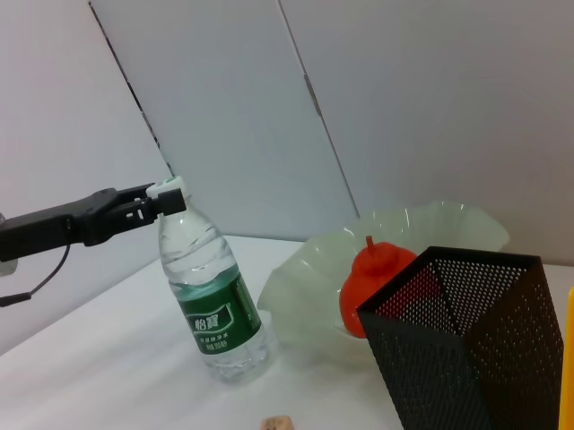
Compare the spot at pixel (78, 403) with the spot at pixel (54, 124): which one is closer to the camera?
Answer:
spot at pixel (78, 403)
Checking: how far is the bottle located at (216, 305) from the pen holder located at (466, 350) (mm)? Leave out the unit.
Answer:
257
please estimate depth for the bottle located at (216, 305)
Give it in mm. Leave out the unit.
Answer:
459
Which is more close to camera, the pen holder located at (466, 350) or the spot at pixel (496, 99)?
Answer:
pen holder located at (466, 350)
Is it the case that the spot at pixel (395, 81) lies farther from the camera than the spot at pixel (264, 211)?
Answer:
No
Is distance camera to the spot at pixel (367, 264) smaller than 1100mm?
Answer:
Yes
